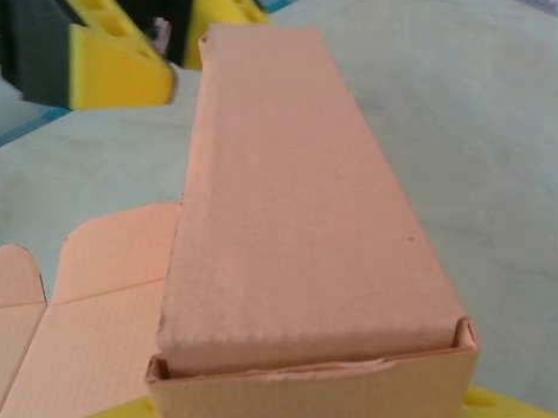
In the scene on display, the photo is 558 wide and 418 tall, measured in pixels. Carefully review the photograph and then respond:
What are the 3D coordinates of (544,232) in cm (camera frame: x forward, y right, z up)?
(34.4, 20.5, -1.8)

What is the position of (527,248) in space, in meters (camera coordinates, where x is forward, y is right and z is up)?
(0.339, 0.189, -0.030)

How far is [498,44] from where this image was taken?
0.518 metres

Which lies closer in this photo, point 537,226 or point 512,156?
point 537,226

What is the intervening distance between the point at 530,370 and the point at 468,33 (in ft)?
1.360

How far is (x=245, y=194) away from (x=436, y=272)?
33mm

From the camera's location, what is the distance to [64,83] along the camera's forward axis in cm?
19.4

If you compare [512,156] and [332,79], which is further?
[512,156]

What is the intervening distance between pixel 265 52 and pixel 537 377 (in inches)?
10.37

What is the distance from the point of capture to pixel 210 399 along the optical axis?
55mm

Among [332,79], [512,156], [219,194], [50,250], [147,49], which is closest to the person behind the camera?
[219,194]

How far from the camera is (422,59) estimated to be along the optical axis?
53.9cm

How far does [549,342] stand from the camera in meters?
0.289

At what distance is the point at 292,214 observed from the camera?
74 mm

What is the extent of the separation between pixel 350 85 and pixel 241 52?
424 mm

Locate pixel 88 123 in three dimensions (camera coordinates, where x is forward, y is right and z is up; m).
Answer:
(0.665, -0.262, 0.117)

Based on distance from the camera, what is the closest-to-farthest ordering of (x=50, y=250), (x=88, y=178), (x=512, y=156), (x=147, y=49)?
(x=147, y=49) → (x=512, y=156) → (x=50, y=250) → (x=88, y=178)

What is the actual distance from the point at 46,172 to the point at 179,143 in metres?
0.185

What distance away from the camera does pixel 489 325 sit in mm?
310

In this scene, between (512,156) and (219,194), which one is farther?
(512,156)

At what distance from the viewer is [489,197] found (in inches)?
14.99

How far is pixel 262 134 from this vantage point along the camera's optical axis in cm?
9.7
